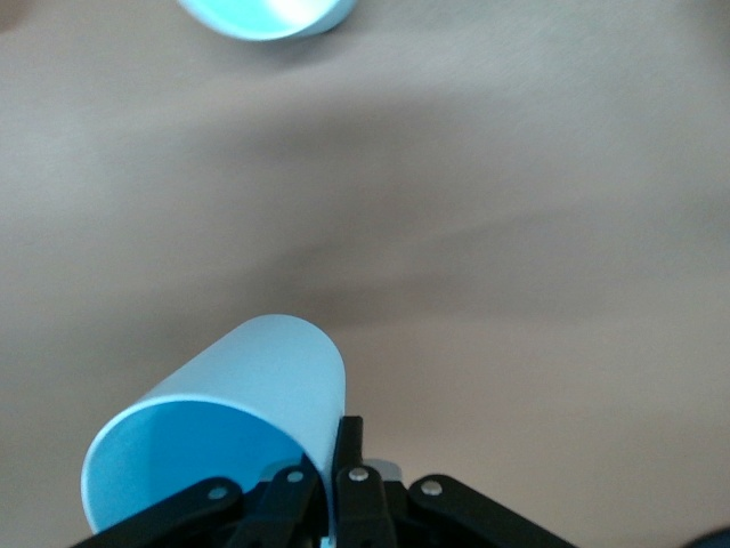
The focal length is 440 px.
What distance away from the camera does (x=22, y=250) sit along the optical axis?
311 mm

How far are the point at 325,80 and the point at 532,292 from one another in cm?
17.9

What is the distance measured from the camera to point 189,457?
176mm

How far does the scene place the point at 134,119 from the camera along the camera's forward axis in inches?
10.46

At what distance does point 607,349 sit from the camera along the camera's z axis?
0.958 feet

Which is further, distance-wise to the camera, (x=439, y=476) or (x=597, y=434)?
(x=597, y=434)

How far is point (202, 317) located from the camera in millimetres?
317

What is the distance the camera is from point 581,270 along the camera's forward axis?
27.2 cm

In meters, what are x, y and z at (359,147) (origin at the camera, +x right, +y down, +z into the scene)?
(-0.005, -0.075, 0.258)

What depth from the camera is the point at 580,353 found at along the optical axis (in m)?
0.29

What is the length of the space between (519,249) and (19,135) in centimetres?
32.3

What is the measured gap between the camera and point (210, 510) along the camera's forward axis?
10.2cm

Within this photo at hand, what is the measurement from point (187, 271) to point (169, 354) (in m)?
0.07

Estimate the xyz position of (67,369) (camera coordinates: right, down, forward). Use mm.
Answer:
(-241, 75, 351)

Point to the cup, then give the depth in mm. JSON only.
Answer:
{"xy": [222, 438], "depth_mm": 192}

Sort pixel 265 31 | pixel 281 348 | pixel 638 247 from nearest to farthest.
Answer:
pixel 281 348, pixel 265 31, pixel 638 247

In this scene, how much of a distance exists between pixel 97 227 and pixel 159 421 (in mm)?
191

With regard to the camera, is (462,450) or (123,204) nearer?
(123,204)
